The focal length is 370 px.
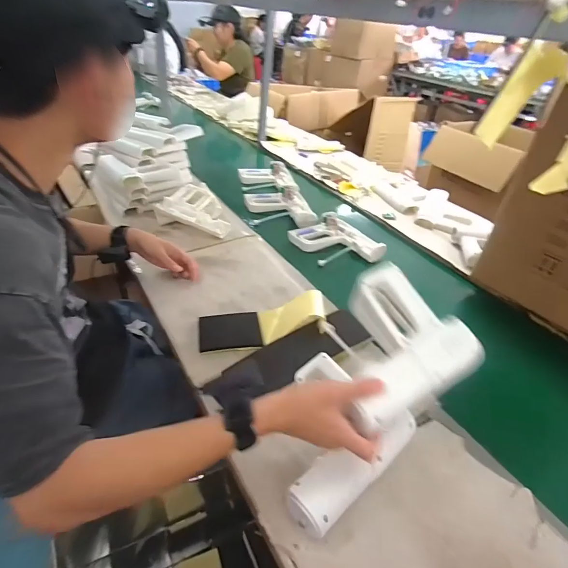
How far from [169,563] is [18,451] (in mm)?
873

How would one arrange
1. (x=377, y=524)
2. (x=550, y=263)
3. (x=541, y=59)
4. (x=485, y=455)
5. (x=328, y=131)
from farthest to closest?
(x=328, y=131) > (x=550, y=263) > (x=485, y=455) > (x=377, y=524) > (x=541, y=59)

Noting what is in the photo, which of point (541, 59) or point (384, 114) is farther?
point (384, 114)

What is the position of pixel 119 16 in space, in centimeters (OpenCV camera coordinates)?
(-22.2, -36.2, 50.5)

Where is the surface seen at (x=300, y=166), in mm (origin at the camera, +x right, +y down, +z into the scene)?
(69, -483, 1538)

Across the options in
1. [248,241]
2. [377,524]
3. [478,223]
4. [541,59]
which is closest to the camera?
[541,59]

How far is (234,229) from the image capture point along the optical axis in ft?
3.407

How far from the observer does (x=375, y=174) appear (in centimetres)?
144.0

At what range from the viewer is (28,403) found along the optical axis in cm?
39.0

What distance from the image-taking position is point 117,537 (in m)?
0.954

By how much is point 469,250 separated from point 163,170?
0.884 meters

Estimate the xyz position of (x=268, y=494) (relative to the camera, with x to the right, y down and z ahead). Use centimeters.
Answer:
(-2.0, 28.0, 49.6)

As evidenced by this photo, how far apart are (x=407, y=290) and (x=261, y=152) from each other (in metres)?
1.397

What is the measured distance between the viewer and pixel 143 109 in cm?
219.8

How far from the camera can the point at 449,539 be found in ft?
1.559

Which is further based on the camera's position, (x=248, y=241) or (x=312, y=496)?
(x=248, y=241)

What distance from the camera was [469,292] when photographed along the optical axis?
3.214ft

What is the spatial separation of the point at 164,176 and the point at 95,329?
20.70 inches

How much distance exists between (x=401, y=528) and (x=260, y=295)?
1.612 feet

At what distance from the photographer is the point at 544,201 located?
2.420 ft

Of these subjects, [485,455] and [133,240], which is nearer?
[485,455]

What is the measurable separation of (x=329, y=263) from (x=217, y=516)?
0.791 m

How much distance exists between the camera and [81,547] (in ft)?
2.818
